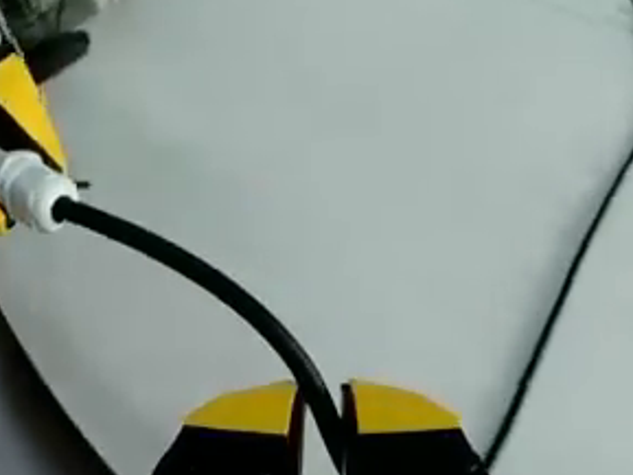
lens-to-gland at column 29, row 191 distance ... 11 cm
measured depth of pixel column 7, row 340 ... 32 cm
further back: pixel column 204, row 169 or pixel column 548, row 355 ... Pixel column 204, row 169
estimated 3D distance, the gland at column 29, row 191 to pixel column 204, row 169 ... 24 cm
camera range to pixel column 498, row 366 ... 23 cm
